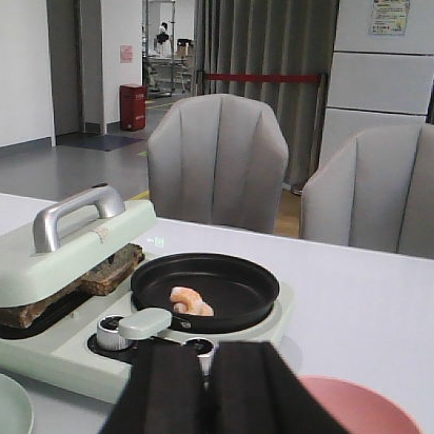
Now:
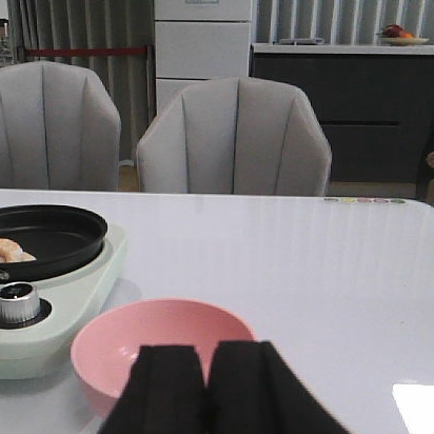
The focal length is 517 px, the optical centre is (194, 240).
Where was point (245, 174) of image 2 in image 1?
[415, 227]
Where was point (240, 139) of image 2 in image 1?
[415, 189]
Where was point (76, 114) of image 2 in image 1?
[246, 145]
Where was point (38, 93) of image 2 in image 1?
[214, 123]
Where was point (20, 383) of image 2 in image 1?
hidden
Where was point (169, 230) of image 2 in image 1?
[332, 287]
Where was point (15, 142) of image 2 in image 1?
[187, 167]
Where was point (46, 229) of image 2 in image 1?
[221, 277]
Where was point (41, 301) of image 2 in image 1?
hidden
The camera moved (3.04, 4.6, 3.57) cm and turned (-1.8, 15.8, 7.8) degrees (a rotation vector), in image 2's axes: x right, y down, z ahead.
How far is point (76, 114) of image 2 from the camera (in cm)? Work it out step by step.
Same point in image 1: (246, 145)
Lens distortion: small
Without the rotation = (246, 145) rotated by (1.8, -15.8, -7.8) degrees = (88, 130)
Disparity in y = 130 - 114 = 16 px
Pixels from centre = 130 - 240 = -110 px
Depth = (focal length * move down - pixels from centre * move ahead) / disparity = (517 * 4.6 - (-110) * 3.57) / 16 = (2378.2 - (-392.7)) / 16 = 2770.9 / 16 = 173.2 cm
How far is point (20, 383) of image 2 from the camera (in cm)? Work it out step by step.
Same point in image 1: hidden, so can't triangulate
Depth by eye: about 42.0 cm
